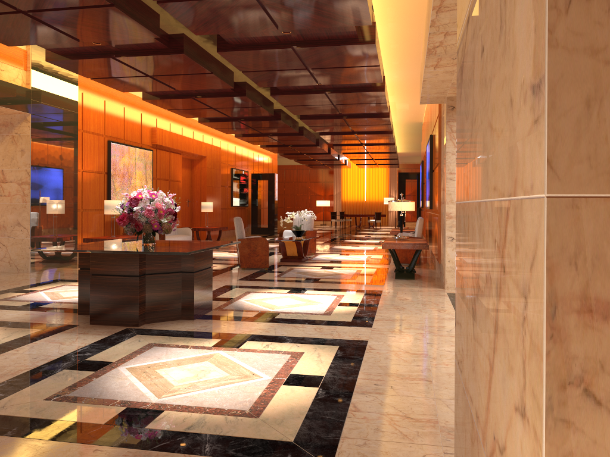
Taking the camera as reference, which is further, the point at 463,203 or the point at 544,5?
the point at 463,203

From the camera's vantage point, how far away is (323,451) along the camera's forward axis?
8.31 feet

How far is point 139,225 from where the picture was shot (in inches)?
218

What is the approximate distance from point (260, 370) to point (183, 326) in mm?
1582

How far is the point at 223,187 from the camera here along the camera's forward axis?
18.8 metres

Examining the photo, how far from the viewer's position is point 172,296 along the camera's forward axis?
5.37m

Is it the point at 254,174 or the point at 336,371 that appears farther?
the point at 254,174

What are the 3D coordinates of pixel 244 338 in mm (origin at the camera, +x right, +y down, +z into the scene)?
(-536, 1162, 4680)

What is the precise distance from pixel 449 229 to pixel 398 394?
4497mm

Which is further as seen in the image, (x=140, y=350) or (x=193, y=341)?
(x=193, y=341)

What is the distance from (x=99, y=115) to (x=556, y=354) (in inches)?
460

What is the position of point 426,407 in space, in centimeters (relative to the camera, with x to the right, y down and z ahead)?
(71, 117, 308)

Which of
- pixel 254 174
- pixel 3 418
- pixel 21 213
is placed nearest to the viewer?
pixel 3 418

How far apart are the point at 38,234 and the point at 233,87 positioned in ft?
14.1

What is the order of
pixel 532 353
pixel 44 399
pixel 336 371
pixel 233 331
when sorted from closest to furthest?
1. pixel 532 353
2. pixel 44 399
3. pixel 336 371
4. pixel 233 331

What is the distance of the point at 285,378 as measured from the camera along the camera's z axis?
360 cm

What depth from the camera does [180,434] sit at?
2.71m

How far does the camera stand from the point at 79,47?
7.39 m

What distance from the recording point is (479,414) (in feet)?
4.41

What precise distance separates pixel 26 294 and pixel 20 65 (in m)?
4.27

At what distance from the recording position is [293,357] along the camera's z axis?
410cm

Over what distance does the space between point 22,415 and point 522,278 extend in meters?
3.02

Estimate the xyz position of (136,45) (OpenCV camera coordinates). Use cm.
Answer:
(-232, -223, 727)
